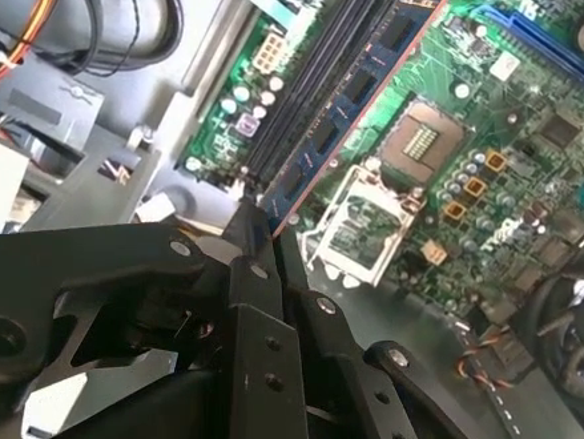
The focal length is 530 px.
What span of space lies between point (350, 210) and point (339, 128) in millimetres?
186

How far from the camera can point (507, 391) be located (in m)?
0.324

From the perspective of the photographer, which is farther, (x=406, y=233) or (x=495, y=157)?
(x=406, y=233)

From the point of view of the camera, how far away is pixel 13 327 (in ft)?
0.218

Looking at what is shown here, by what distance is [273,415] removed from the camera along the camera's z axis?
73 millimetres

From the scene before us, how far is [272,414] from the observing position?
73 millimetres

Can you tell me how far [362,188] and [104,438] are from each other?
27.5cm

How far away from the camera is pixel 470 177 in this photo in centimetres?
33.4

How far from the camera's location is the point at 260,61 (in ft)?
0.949

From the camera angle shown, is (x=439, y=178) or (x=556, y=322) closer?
(x=556, y=322)

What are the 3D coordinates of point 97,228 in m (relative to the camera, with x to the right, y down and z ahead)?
(-0.037, 0.002, 0.099)

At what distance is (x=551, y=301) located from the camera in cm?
30.6

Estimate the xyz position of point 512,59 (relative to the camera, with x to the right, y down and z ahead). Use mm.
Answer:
(121, -88, 308)

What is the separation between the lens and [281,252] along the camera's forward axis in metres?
0.145

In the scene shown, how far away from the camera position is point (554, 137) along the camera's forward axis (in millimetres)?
328

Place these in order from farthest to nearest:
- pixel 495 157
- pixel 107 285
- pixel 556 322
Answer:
pixel 495 157, pixel 556 322, pixel 107 285

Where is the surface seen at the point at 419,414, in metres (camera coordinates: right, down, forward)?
(0.025, 0.038, 0.103)

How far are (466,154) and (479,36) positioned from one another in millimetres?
67

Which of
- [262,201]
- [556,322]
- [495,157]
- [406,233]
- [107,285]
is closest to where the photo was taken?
[107,285]

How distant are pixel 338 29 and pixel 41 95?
15.7 cm

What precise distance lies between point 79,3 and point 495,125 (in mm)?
247

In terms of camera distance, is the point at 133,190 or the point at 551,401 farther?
the point at 551,401

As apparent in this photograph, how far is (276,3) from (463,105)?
0.408ft
